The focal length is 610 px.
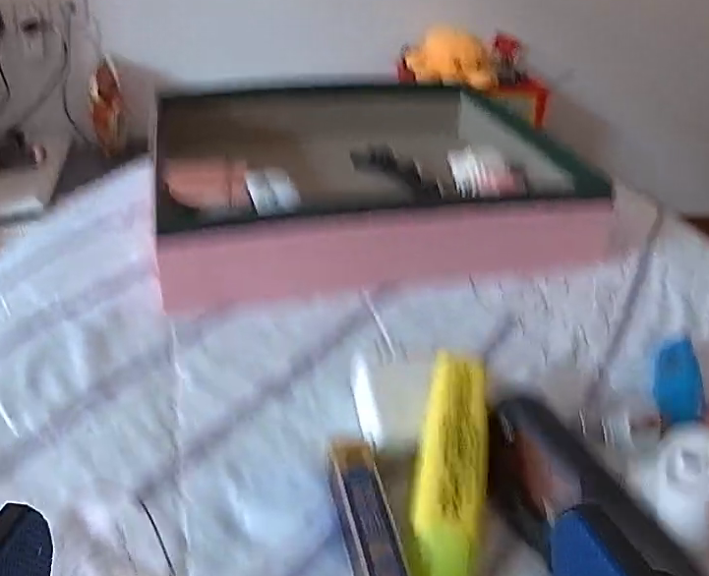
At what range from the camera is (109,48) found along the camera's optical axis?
123.5 cm

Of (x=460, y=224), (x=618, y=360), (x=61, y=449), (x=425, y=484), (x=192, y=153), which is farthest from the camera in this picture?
(x=192, y=153)

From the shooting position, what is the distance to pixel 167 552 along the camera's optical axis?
19.9cm

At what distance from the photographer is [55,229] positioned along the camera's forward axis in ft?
1.277

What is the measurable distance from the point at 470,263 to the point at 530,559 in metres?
0.189

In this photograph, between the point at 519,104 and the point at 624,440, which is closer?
the point at 624,440

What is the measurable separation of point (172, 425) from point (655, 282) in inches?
12.47

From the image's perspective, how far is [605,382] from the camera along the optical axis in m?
0.293

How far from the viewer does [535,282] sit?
0.366 meters

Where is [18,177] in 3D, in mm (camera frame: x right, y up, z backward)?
(-680, 239, -1090)

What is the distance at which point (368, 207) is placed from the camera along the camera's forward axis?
318 mm

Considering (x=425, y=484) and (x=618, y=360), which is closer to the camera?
(x=425, y=484)

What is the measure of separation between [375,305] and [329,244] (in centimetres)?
4.3

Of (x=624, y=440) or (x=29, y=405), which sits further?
(x=29, y=405)

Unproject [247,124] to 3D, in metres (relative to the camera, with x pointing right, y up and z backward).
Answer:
(-0.090, 0.142, -0.505)

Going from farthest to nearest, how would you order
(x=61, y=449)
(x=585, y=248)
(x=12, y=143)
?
(x=12, y=143) → (x=585, y=248) → (x=61, y=449)

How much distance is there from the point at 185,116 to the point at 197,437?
32.5cm

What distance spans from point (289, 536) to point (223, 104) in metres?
0.384

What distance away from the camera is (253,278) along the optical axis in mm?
319

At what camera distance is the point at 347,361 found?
0.973 feet

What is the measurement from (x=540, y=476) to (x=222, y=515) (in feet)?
0.400

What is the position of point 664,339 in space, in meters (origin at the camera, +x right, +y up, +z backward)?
(0.184, -0.027, -0.325)

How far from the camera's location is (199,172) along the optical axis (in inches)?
14.35
